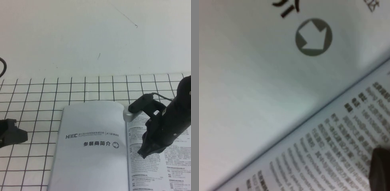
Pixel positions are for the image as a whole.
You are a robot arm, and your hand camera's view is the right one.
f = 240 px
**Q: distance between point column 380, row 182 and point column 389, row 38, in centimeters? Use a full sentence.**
The straight-line distance between point column 380, row 182 and point column 389, row 38 is 7.6 cm.

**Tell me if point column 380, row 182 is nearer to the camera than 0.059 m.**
No.

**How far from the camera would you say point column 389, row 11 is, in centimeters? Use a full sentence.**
The z-distance from the camera to point column 389, row 11 is 13.2 cm.

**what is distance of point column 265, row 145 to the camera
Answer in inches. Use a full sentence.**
Point column 265, row 145 sits 5.8 in from the camera.

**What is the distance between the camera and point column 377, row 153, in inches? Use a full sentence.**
In camera coordinates, point column 377, row 153 has a depth of 4.3 in.

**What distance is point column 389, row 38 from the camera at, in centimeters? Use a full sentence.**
The distance from the camera to point column 389, row 38 is 13.2 cm.

